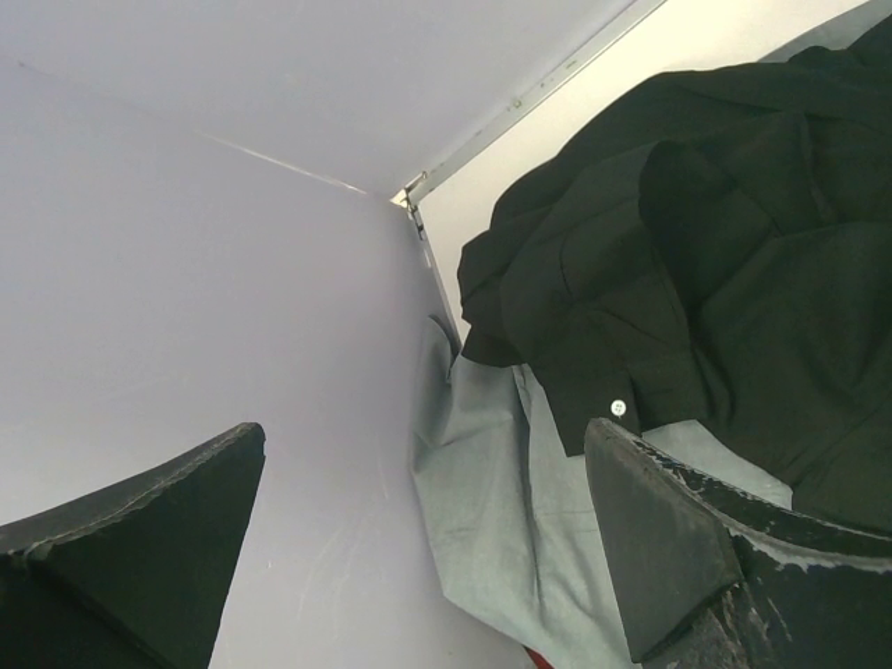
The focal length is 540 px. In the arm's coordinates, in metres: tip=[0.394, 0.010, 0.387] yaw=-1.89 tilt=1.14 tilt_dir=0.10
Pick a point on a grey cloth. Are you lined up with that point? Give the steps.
Grey cloth: pixel (488, 502)
Where the gripper would land if lowered vertically: (726, 424)
Error right in the picture ≈ -0.178 m
Error up in the picture ≈ -0.065 m
Picture right, in the arm's axes = (cos(yaw), sin(yaw)) = (cos(-1.89), sin(-1.89)) = (-0.314, -0.949)
Picture up, in the arm's axes = (-sin(yaw), cos(yaw)) = (0.949, -0.314)
Move = error right × picture right + error up × picture up = -0.178 × (-0.314, -0.949) + (-0.065) × (0.949, -0.314) = (-0.006, 0.189) m
New position = tip + move = (0.394, 0.010) + (-0.006, 0.189) = (0.388, 0.199) m
Length of the move = √((-0.006)² + 0.189²) = 0.189 m
Lined up (within 0.02 m)? 0.189 ≥ 0.02, so no
